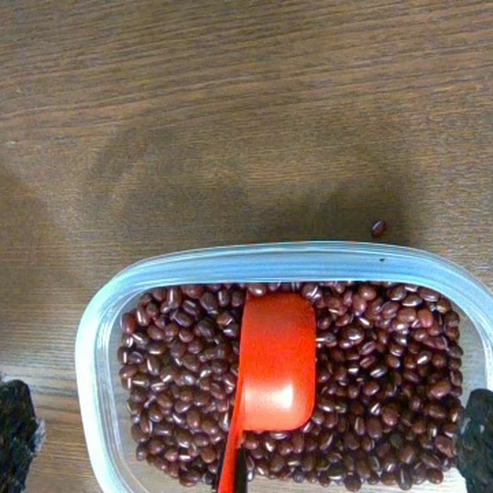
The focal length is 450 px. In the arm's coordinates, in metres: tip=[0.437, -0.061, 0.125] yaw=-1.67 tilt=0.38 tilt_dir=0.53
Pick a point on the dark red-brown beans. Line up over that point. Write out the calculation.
Dark red-brown beans: pixel (393, 370)
Spot straight below the gripper: (297, 316)
Error right in the image ≈ 0.037 m
Error up in the image ≈ -0.024 m
Image right, in the arm's axes = (cos(yaw), sin(yaw)) = (cos(-1.67), sin(-1.67)) = (-0.099, -0.995)
Image up, in the arm's axes = (-sin(yaw), cos(yaw)) = (0.995, -0.099)
Move = error right × image right + error up × image up = 0.037 × (-0.099, -0.995) + (-0.024) × (0.995, -0.099) = (-0.028, -0.034) m
New position = tip + move = (0.437, -0.061) + (-0.028, -0.034) = (0.409, -0.095) m
Length of the move = √((-0.028)² + (-0.034)²) = 0.044 m
Lined up to begin with (within 0.02 m)? 0.044 ≥ 0.02, so no
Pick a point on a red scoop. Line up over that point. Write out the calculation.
Red scoop: pixel (277, 359)
Spot straight below the gripper: (297, 316)
Error right in the image ≈ -0.005 m
Error up in the image ≈ -0.012 m
Image right, in the arm's axes = (cos(yaw), sin(yaw)) = (cos(-1.67), sin(-1.67)) = (-0.099, -0.995)
Image up, in the arm's axes = (-sin(yaw), cos(yaw)) = (0.995, -0.099)
Move = error right × image right + error up × image up = -0.005 × (-0.099, -0.995) + (-0.012) × (0.995, -0.099) = (-0.011, 0.006) m
New position = tip + move = (0.437, -0.061) + (-0.011, 0.006) = (0.426, -0.055) m
Length of the move = √((-0.011)² + 0.006²) = 0.013 m
Lined up to begin with (within 0.02 m)? 0.013 < 0.02, so yes
